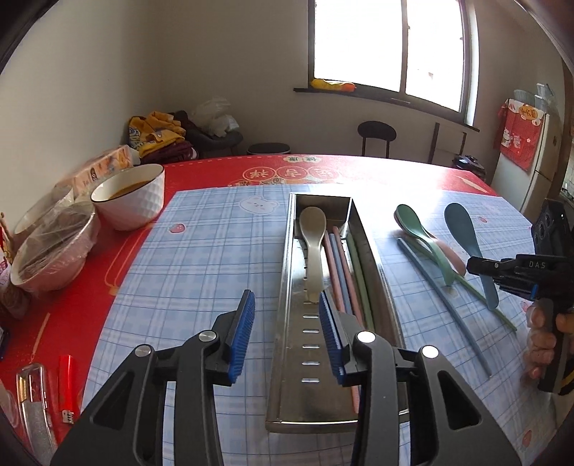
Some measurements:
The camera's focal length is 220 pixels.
(1) What distance separates the long steel utensil tray at (287, 272) from the camera?
Solution: about 19.2cm
(2) What distance separates the white bowl at (129, 197) from the camera?
Solution: about 26.2cm
(3) What distance separates the blue chopstick at (452, 310) from the camera?
Solution: about 18.4cm
(4) What distance separates the grey spoon at (313, 247) from the camera?
Solution: about 25.0cm
(5) What distance separates the point at (287, 143) from the camera?
Solution: about 122.2cm
(6) What distance separates the green spoon at (423, 237) from the camera?
Solution: about 26.5cm
